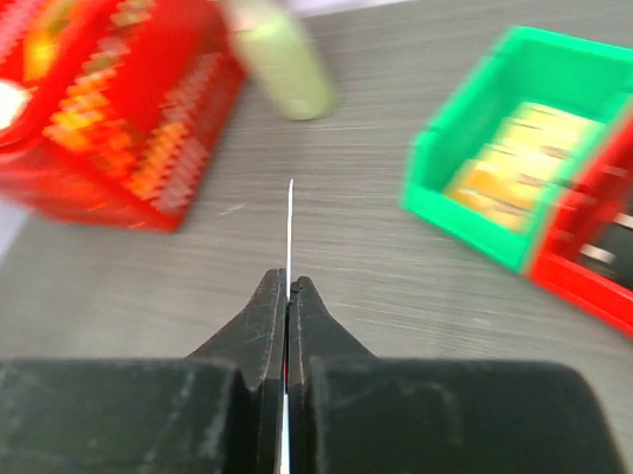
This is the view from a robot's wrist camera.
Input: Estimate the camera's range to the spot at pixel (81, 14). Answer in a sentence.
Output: Relative to the camera, the spot at pixel (81, 14) sits at a depth of 39.9 centimeters.
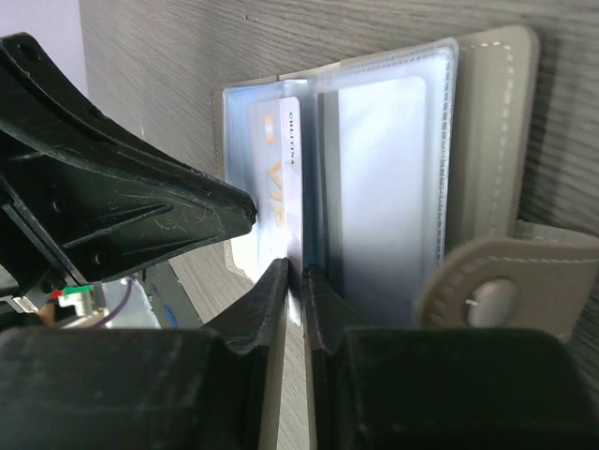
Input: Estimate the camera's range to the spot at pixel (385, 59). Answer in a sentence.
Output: Relative to the camera, the spot at pixel (385, 59) sits at a depth of 10.0 centimeters.
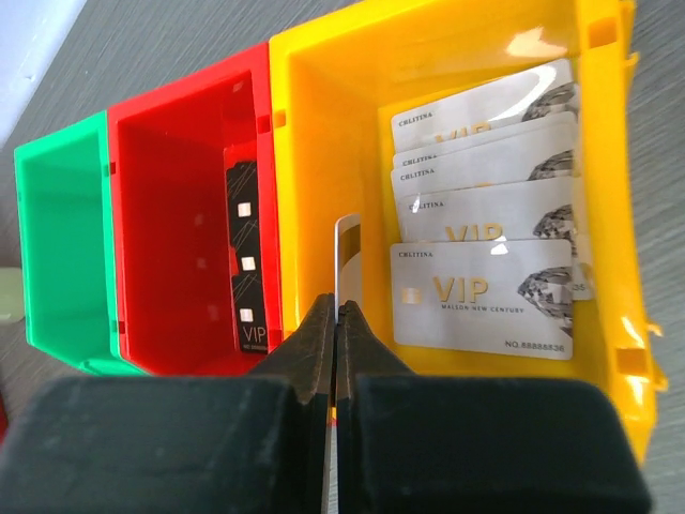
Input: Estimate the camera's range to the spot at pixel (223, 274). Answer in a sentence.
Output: Relative to the camera, the spot at pixel (223, 274) sits at a depth of 28.6 centimeters.
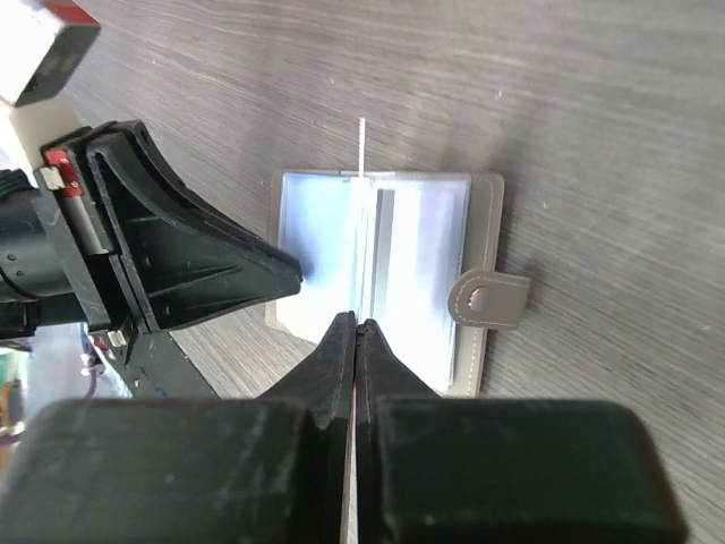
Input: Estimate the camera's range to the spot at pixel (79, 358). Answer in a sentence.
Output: Relative to the camera, the spot at pixel (79, 358) sits at a depth of 57.4 centimeters.
